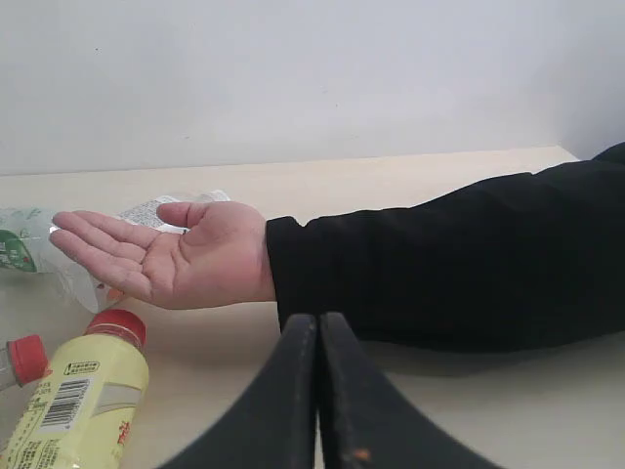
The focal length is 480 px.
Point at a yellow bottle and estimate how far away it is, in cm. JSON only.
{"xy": [68, 392], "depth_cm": 27.3}
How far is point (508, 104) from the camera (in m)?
0.684
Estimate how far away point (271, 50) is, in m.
0.622
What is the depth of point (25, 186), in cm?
65.2
